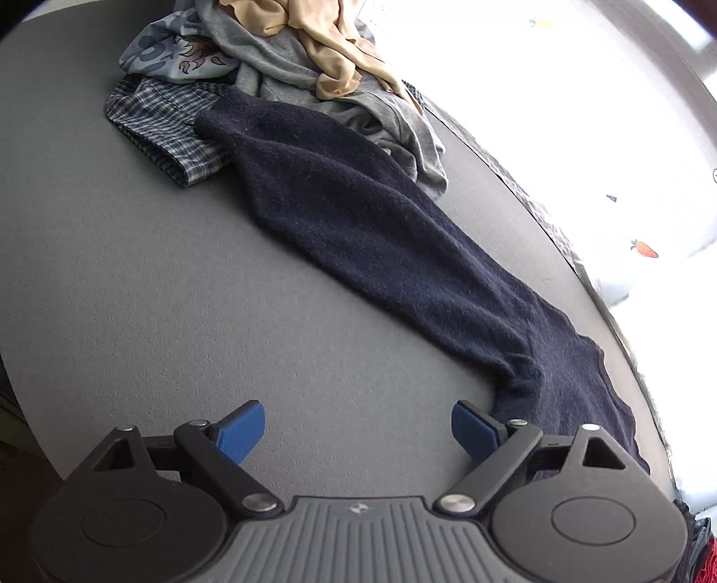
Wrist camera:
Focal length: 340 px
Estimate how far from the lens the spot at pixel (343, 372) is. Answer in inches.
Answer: 8.9 in
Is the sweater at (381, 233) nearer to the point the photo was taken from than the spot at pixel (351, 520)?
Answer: no
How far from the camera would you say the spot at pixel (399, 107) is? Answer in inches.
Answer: 12.7 in
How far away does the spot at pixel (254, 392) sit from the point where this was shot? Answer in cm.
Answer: 19.0 cm
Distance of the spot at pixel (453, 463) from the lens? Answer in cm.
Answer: 23.6 cm
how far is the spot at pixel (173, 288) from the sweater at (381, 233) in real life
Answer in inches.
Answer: 7.2 in
